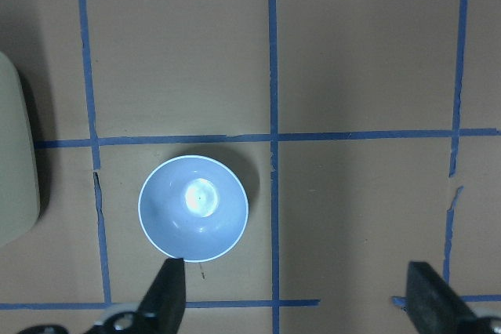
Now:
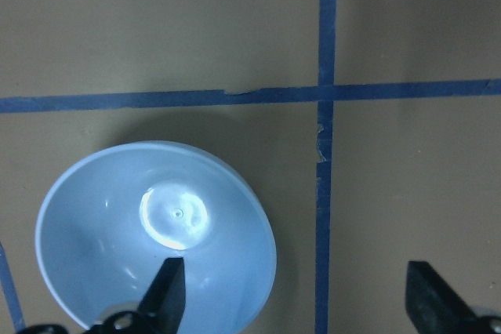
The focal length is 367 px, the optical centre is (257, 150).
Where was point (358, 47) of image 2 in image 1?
[288, 116]
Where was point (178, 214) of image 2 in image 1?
[200, 198]
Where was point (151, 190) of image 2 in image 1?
[188, 183]
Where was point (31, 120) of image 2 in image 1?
[129, 148]
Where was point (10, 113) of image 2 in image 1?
[119, 144]
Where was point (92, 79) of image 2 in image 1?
[162, 129]
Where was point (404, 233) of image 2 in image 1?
[317, 210]
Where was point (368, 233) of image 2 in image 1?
[299, 210]
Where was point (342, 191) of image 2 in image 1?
[284, 186]
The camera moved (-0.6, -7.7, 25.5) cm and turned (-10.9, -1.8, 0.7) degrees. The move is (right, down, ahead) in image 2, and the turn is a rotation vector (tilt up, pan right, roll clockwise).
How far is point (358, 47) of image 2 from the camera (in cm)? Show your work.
Match in image 1: (288, 116)
Lens distortion: small
Without the rotation = (288, 116) rotated by (10.9, 1.8, -0.7) degrees = (300, 43)
Parallax in x = 300 - 358 = -58 px
Pixels from centre = 300 - 257 = 43 px
Depth = (focal length · move right - pixels from centre · move ahead) / parallax = (367 · (-0.6) - 43 · 25.5) / (-58) = (-220.2 - 1096.5) / (-58) = -1316.7 / (-58) = 22.7 cm
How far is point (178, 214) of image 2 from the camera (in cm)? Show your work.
Match in image 1: (200, 198)
Lens distortion: small
Without the rotation = (200, 198) rotated by (10.9, 1.8, -0.7) degrees = (212, 128)
Parallax in y = 128 - 214 = -86 px
Pixels from centre = 128 - 150 = -22 px
Depth = (focal length · move down - pixels from centre · move ahead) / parallax = (367 · (-7.7) - (-22) · 25.5) / (-86) = (-2825.9 - (-561)) / (-86) = -2264.9 / (-86) = 26.3 cm
